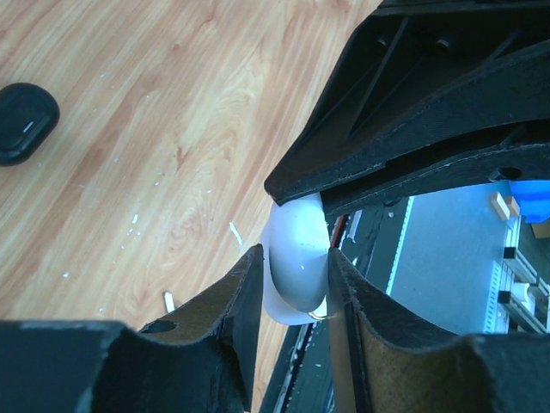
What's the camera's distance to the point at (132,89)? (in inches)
approx. 13.8 inches
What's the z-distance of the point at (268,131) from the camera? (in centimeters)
approx. 44.3 centimeters
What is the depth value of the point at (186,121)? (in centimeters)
approx. 38.0 centimeters
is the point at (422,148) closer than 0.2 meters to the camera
yes
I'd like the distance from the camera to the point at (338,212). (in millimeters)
approx. 146 millimeters
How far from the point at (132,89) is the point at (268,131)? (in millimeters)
approx. 156 millimeters
